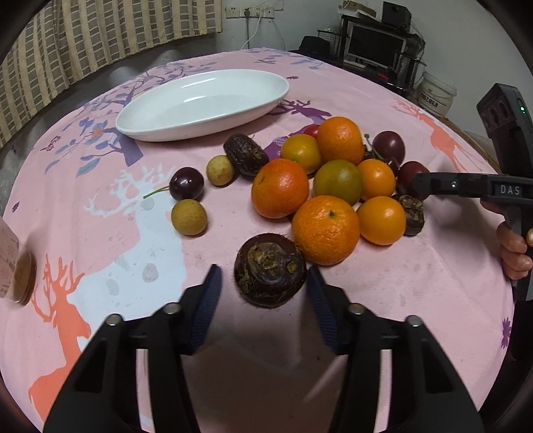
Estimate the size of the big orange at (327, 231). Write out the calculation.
Real size ≈ 4.2 cm
Endpoints: (307, 201), (346, 258)
Size in pixels = sqrt((346 - 307)^2 + (258 - 201)^2) = 69 px
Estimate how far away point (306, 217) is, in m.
0.12
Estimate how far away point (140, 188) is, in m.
0.17
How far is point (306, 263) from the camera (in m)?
0.13
